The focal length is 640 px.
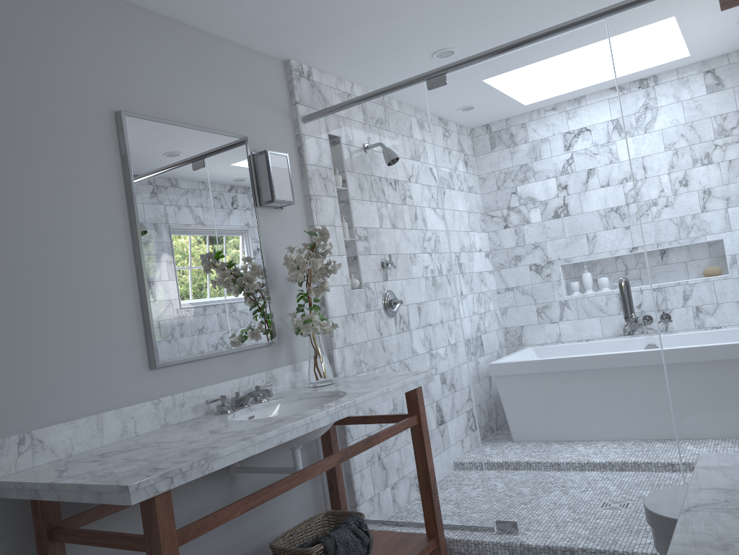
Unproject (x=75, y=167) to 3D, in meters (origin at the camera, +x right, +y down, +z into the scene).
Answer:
(-1.03, -0.39, 2.24)

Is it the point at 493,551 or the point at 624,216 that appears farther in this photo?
the point at 624,216

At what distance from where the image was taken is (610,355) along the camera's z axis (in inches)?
215

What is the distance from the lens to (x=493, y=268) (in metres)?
7.18

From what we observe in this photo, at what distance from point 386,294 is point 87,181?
4.18 m

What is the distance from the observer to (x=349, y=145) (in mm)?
7194

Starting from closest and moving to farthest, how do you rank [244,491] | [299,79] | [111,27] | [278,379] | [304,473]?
1. [304,473]
2. [111,27]
3. [244,491]
4. [278,379]
5. [299,79]

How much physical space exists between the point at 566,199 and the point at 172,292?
17.8 ft

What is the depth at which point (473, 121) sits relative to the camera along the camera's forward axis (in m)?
7.85

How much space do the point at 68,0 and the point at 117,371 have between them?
135cm

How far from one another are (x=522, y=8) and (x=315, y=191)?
3.99 m

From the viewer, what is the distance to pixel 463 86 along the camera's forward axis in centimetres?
728

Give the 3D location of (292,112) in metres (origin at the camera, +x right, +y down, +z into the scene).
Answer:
(-0.40, -0.87, 3.37)

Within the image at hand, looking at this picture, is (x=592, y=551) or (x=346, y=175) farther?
(x=346, y=175)

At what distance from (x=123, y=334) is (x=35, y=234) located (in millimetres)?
457

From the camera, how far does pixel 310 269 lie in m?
2.84

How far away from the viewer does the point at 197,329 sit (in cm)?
257

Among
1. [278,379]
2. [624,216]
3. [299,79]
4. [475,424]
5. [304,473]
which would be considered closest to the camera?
[304,473]

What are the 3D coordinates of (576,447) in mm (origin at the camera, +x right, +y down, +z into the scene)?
(1733, 1420, 5346)

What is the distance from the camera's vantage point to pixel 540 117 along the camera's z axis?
7534 mm

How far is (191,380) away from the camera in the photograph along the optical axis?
2536 millimetres

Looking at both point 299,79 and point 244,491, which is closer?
point 244,491

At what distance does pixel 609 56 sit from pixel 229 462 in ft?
22.7
